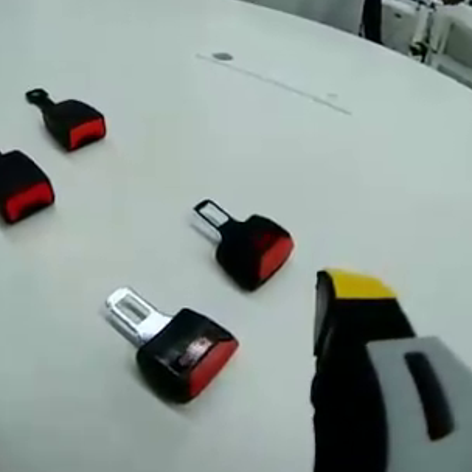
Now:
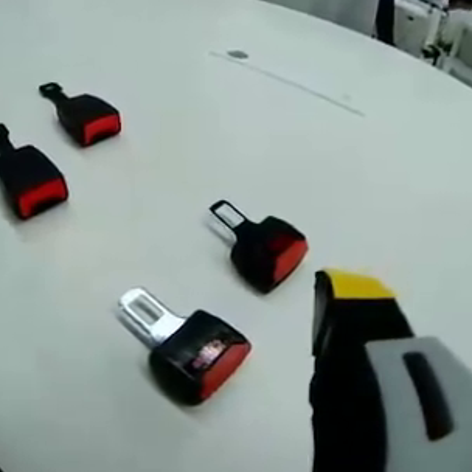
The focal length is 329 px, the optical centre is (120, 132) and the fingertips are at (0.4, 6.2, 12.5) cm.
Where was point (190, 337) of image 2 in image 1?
[176, 335]
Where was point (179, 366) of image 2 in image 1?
[166, 364]
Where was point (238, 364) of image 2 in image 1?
[225, 361]
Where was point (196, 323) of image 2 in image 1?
[182, 321]
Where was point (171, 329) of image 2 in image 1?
[158, 328]
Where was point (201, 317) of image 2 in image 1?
[187, 315]
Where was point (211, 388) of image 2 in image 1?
[200, 386]
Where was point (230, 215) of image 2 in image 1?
[215, 214]
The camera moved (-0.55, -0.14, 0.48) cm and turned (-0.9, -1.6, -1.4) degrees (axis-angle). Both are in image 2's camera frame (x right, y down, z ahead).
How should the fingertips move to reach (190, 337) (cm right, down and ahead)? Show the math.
Match in image 1: (176, 335)
Lens distortion: too large to triangulate
Depth by eye: about 15.7 cm
Right of the camera: about 3.9 cm
Down from the camera: about 11.6 cm
Offset = (right, down, depth) - fingertips = (3.9, 11.6, 15.7) - (0.4, 6.2, 12.5) = (3.5, 5.4, 3.2) cm
Between the fingers? no
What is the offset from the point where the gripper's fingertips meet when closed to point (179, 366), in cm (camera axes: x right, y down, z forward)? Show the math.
Match in image 1: (166, 364)
Lens distortion: too large to triangulate
Depth by eye: about 14.2 cm
Right of the camera: about 3.2 cm
Down from the camera: about 12.5 cm
Offset = (right, down, depth) - fingertips = (3.2, 12.5, 14.2) - (0.4, 6.2, 12.5) = (2.8, 6.3, 1.7) cm
Between the fingers? no
